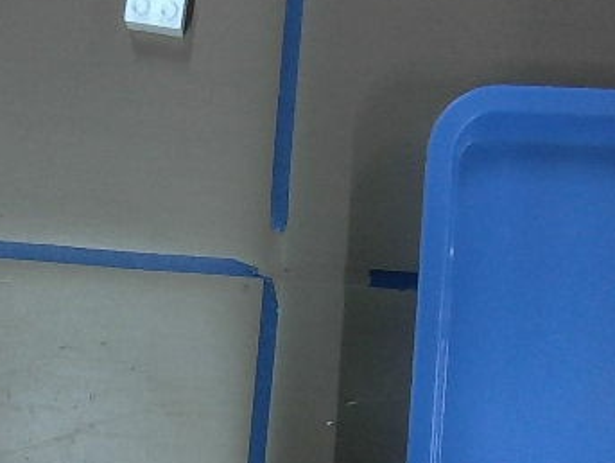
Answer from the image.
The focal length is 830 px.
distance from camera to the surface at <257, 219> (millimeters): 489
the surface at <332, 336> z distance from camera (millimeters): 491
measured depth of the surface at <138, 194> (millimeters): 484
